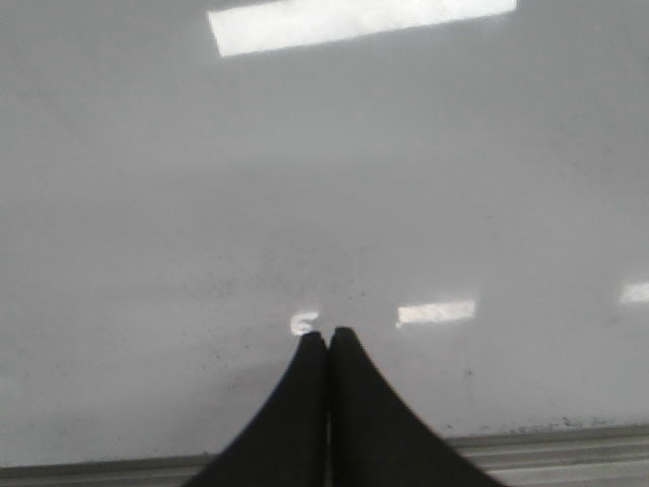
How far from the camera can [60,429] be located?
0.155 meters

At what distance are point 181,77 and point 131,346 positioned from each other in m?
0.088

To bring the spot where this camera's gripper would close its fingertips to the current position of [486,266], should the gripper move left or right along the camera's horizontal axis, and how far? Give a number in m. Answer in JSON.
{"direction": "right", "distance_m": 0.050}

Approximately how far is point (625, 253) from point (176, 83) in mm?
154

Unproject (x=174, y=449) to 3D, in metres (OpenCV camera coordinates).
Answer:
(-0.047, 0.067, 0.154)

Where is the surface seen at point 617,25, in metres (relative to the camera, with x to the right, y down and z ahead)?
(0.094, -0.068, 0.164)

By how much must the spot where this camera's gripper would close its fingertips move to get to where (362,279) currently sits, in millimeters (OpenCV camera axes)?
(10, -17, 42)

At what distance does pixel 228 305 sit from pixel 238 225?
0.085 feet

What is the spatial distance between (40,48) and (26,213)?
0.055 m

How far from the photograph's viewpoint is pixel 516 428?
0.147 m

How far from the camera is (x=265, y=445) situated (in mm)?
70

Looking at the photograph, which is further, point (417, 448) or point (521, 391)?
point (521, 391)

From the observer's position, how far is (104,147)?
0.534 ft

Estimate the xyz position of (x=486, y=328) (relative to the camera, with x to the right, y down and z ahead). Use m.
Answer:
(0.049, 0.030, 0.156)

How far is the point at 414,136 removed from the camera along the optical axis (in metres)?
0.162

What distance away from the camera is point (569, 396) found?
149mm

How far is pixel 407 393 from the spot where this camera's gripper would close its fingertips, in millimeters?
46

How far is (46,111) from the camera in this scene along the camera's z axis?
0.537ft

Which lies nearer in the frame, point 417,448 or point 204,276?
point 417,448

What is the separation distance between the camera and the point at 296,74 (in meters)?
0.164

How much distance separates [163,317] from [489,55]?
13.5cm

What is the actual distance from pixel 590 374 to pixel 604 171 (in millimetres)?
63

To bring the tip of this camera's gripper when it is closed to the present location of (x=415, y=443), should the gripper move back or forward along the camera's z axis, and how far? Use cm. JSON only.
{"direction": "back", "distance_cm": 4.8}

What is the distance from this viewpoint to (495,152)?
0.529ft

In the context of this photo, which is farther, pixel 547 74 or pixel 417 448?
pixel 547 74
